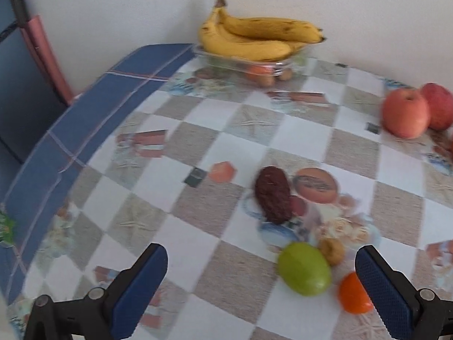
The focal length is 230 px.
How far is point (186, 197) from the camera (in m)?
0.240
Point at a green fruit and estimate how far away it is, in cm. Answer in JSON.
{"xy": [304, 273], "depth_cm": 16.3}
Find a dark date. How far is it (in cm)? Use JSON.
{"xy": [273, 194], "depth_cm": 20.8}
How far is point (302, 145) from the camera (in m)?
0.268
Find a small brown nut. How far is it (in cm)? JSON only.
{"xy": [332, 250], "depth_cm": 18.1}
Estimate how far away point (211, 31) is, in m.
0.318
